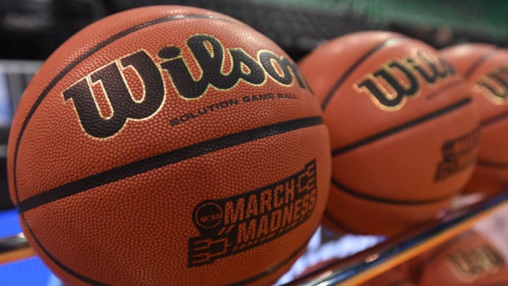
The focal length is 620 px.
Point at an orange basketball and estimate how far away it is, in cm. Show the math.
Location: (391, 129)
Opposite edges: (372, 32), (411, 224)
Size in pixels = sqrt((411 - 372)^2 + (224 - 32)^2) = 196 px
Physical size ≈ 23.3 cm
Distance = focal length * physical size / size in pixels = 620 * 23.3 / 196 = 73.7 cm
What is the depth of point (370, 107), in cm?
71.7
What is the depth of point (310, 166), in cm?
58.7
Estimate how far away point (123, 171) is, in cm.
52.4
